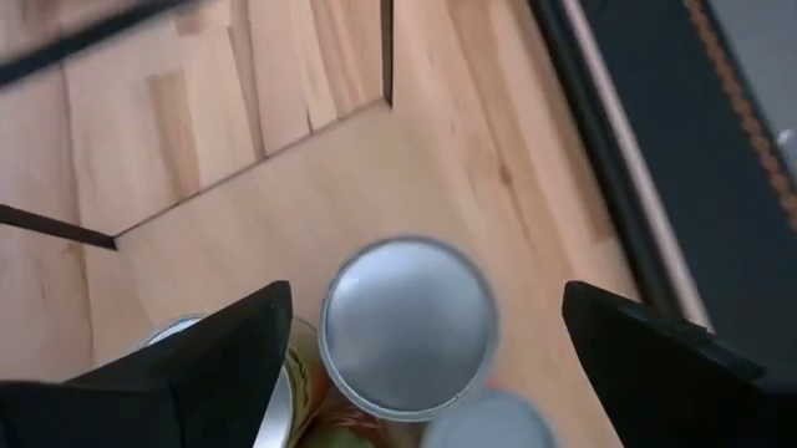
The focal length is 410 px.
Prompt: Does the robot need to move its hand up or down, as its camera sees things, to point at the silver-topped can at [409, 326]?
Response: down

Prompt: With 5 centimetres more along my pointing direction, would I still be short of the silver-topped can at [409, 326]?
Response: No

